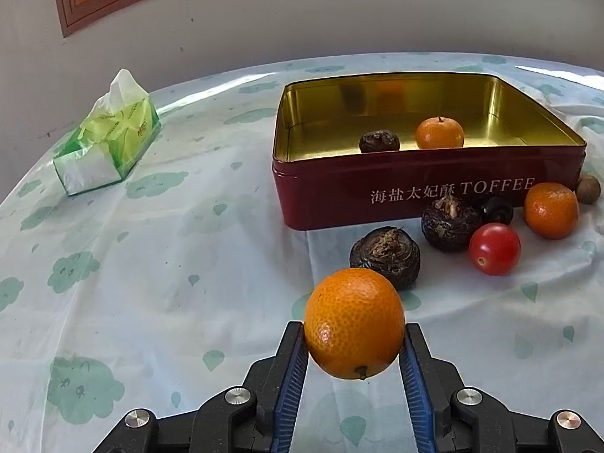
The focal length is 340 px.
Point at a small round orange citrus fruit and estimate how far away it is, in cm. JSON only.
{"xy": [354, 324], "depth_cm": 10.1}
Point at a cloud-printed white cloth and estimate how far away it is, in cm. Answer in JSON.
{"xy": [102, 312], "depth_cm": 17.8}
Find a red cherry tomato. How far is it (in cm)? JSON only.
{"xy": [495, 249], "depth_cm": 17.4}
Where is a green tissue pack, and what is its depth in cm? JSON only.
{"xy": [109, 136], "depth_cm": 28.0}
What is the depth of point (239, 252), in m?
0.212
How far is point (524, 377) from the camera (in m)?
0.139
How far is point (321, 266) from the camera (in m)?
0.201
